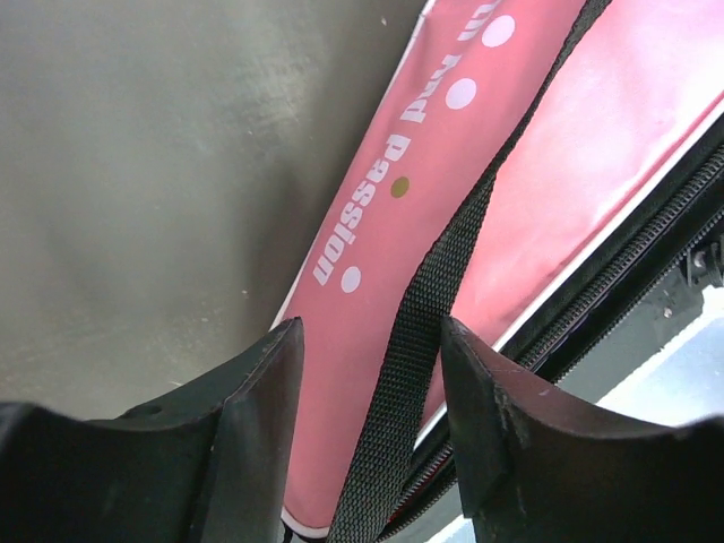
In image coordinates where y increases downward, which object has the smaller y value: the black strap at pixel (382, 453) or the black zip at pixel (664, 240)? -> the black zip
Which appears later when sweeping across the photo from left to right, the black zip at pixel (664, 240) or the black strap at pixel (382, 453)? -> the black zip
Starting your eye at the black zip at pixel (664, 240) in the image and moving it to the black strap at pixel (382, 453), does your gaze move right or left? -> left
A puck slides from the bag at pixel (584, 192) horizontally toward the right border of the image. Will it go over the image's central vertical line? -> no
